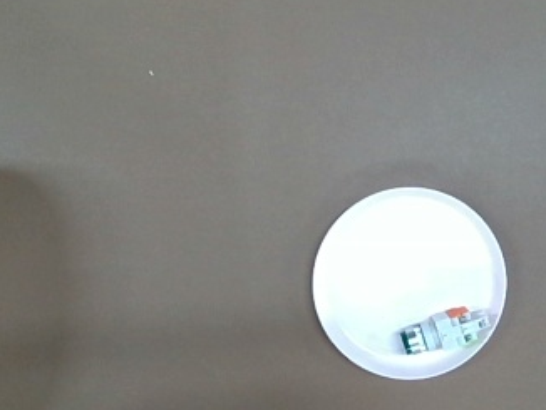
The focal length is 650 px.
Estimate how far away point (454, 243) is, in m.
0.624
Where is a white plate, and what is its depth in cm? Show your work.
Location: (411, 255)
Edges: (314, 283), (506, 283)
Span in pixels = 506 − 314 = 192 px
True span ≈ 18.5 cm
Distance = focal length × true span ÷ span in pixels = 650 × 18.5 ÷ 192 = 62.6 cm
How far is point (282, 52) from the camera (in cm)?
61.8
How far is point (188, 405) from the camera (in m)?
0.653
